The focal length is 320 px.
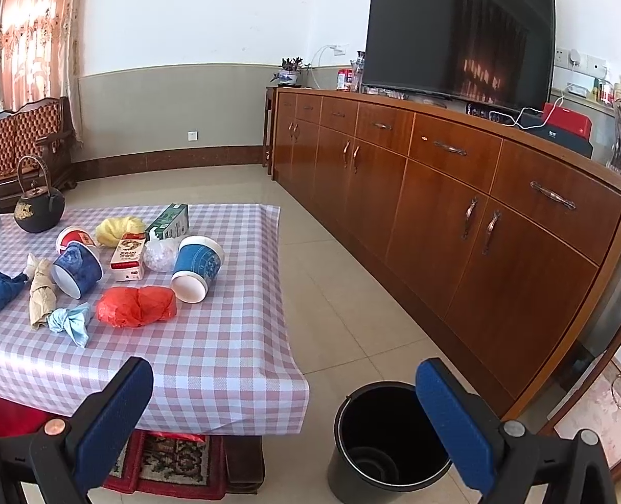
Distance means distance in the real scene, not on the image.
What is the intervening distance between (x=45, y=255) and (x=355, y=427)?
77.5cm

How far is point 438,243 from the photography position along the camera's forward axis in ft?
3.27

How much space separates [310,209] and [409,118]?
1.00 metres

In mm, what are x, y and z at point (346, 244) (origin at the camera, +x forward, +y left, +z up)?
(1576, -183, 36)

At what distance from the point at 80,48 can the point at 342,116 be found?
2.42m

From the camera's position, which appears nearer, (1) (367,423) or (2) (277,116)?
(1) (367,423)

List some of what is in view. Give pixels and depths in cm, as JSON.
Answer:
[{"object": "TV", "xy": [459, 32], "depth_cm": 98.0}, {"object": "black bin", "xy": [382, 446], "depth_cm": 65.1}, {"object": "long wooden sideboard", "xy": [459, 203], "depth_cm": 89.2}]

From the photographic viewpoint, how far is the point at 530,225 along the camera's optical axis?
66.6 cm

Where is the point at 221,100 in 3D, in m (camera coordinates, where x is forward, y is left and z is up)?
(2.513, 0.770, 1.380)

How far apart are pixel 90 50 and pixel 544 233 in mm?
3217

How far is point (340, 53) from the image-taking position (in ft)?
6.84

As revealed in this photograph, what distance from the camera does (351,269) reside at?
143.2 centimetres

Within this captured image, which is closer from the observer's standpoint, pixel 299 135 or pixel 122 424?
pixel 122 424

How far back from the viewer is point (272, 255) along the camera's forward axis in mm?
601

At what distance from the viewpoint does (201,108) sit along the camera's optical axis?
2.48 meters

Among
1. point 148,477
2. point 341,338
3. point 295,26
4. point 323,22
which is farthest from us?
point 295,26

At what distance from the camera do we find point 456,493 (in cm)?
55.4

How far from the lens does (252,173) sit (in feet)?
8.75
